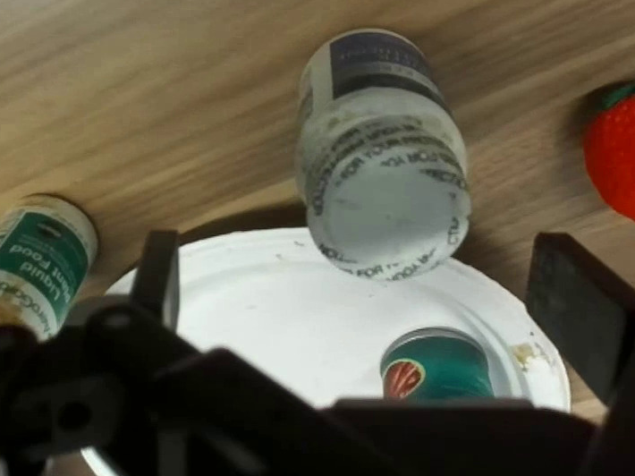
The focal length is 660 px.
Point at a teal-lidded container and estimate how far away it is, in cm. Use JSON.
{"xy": [434, 362], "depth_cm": 26.3}
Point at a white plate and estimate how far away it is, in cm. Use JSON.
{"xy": [307, 319], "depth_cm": 28.5}
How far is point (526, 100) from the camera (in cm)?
22.9
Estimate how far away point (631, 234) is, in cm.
25.0
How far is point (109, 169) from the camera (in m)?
0.261
